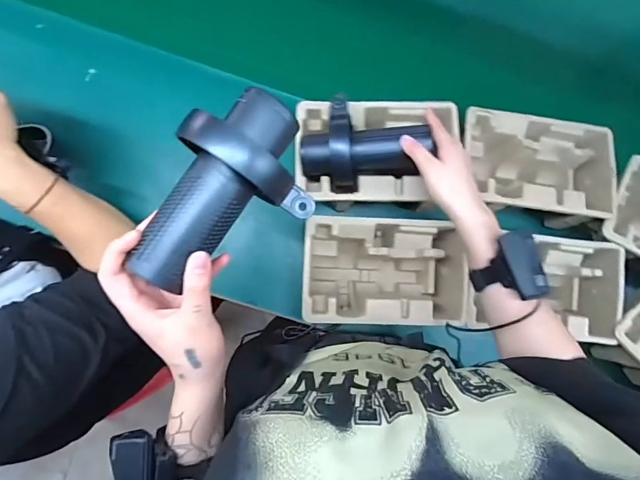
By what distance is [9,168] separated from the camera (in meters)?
0.454

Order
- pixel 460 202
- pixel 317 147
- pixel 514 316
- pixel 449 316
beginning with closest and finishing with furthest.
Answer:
pixel 514 316
pixel 460 202
pixel 317 147
pixel 449 316

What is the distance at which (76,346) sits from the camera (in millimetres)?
473

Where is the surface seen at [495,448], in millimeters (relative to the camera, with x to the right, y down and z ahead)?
(98, 117, 223)

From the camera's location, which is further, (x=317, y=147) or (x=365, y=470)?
(x=317, y=147)

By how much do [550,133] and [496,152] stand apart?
0.296 feet

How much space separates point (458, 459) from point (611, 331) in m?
0.478

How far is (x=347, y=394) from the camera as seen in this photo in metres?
0.293

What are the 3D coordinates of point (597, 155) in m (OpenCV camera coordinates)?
(0.408, -0.124, 0.578)

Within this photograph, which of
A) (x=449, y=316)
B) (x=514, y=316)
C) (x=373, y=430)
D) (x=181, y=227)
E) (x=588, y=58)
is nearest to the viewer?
(x=373, y=430)

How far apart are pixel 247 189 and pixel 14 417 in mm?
351

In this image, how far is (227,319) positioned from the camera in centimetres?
113.5

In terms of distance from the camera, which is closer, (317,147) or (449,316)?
(317,147)

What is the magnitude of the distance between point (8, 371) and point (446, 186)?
0.501m

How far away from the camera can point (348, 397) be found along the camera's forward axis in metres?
0.288

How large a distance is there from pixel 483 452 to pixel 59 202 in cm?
50.6

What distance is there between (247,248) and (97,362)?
0.830ft

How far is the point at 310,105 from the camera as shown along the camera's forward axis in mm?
565

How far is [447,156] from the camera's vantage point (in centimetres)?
47.5

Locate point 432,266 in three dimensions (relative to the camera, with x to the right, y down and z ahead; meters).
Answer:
(0.168, 0.040, 0.599)

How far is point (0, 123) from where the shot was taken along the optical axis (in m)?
0.443

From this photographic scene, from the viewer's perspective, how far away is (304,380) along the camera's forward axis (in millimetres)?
326

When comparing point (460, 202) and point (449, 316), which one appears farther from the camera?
point (449, 316)
